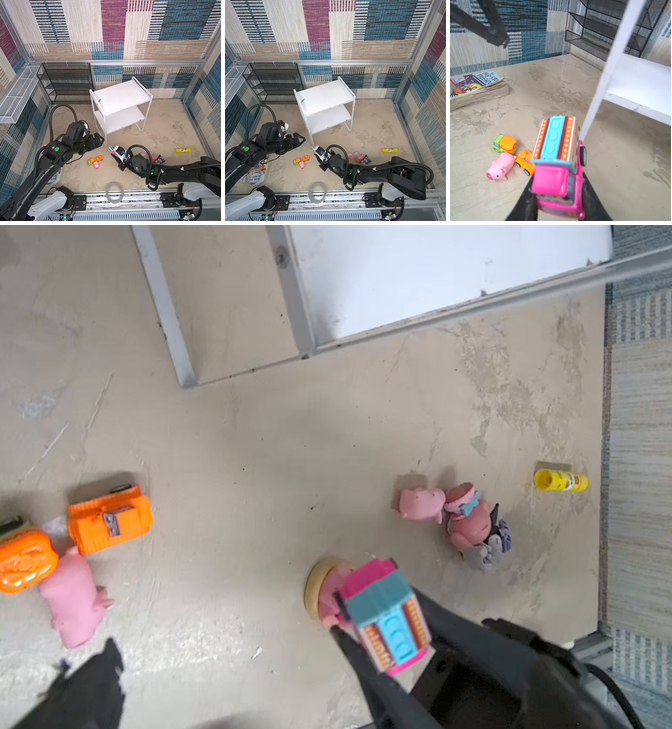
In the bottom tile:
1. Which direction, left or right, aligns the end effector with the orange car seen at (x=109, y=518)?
To bring the tool in line with the orange car seen at (x=109, y=518), nudge it left.
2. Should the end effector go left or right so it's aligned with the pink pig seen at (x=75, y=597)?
Relative to the end effector, the pink pig seen at (x=75, y=597) falls on the left.
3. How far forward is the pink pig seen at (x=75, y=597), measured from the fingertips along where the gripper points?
The approach-axis offset between the TCP and the pink pig seen at (x=75, y=597) is 119 millimetres.
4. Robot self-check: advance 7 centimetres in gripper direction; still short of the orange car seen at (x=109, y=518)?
yes
